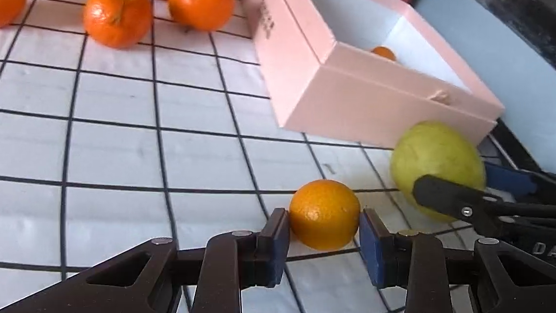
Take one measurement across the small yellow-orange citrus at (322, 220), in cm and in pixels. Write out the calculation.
Actual span ≈ 2.9 cm
Opposite edges: (318, 250), (329, 179)
Apparent span = √((329 - 318)² + (250 - 179)²) = 72 px
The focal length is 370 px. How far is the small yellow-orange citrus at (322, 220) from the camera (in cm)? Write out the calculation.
Depth = focal length · actual span / apparent span = 370 · 2.9 / 72 = 14.9 cm
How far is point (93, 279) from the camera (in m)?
0.068
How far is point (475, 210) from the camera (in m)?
0.174
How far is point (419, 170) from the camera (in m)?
0.212
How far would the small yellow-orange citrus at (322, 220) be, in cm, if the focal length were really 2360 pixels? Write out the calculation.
Depth = focal length · actual span / apparent span = 2360 · 2.9 / 72 = 95.1 cm
